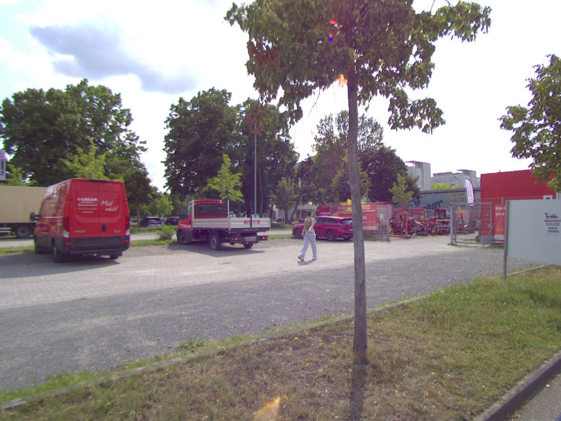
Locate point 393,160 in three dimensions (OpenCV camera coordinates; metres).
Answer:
(15.80, -6.62, 50.14)

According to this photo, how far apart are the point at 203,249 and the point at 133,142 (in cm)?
5240

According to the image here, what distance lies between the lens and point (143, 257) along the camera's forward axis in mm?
13473

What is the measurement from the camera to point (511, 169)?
1910cm

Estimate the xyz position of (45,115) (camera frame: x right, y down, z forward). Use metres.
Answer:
(-30.99, -12.01, 49.91)

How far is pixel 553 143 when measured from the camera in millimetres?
8393

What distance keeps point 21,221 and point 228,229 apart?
20098 millimetres

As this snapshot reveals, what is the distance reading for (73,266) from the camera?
37.6 feet

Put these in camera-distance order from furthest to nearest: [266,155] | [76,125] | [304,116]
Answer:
[266,155], [76,125], [304,116]

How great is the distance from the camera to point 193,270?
34.2ft

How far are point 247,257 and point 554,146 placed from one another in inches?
384

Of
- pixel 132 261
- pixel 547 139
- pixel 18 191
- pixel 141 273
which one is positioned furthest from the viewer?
pixel 18 191

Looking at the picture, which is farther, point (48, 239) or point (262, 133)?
point (48, 239)

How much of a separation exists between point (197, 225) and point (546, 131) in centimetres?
1384

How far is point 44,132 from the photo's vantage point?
51.6 m

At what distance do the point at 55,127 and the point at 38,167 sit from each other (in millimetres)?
5663

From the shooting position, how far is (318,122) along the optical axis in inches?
141

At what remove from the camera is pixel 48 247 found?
520 inches

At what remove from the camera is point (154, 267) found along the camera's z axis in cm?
1137

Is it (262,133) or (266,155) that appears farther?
(266,155)

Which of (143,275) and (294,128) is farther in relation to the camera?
(143,275)

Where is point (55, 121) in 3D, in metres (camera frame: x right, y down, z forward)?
(-30.11, -11.49, 50.58)

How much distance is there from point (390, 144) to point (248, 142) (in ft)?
82.0
